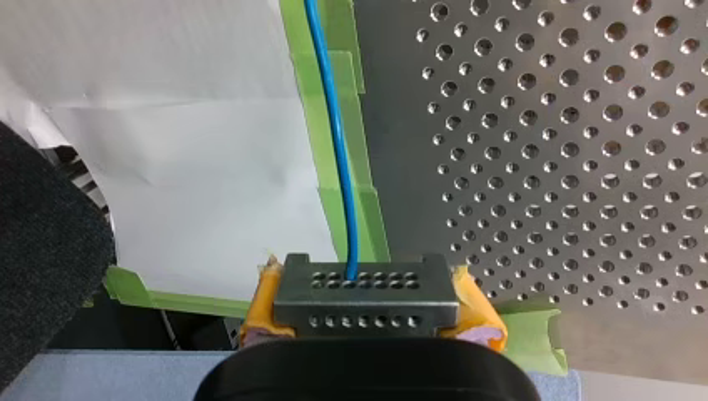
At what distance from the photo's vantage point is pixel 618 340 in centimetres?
33.7

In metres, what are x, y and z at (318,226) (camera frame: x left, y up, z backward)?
(0.028, -0.009, -0.373)

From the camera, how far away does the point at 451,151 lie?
11.72 inches

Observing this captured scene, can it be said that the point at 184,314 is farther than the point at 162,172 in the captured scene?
Yes

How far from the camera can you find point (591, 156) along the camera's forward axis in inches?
10.65

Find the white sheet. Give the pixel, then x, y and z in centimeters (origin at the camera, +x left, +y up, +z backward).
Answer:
(169, 101), at (13.6, 8.2, -36.6)

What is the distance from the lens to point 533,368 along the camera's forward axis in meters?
0.360

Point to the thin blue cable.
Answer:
(339, 126)

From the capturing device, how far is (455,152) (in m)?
0.303

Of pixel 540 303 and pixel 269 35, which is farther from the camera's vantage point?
pixel 540 303

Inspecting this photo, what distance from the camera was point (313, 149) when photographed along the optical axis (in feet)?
1.092

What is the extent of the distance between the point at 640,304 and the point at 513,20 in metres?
0.194

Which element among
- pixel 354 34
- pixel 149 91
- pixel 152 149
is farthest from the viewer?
pixel 152 149

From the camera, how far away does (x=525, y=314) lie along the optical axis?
1.142ft

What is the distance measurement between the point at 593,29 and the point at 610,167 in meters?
0.075

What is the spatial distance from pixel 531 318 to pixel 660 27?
0.637 feet

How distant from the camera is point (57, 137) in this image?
0.459 meters

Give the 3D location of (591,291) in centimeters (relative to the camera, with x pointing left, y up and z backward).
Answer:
(-15.0, -4.9, -32.2)
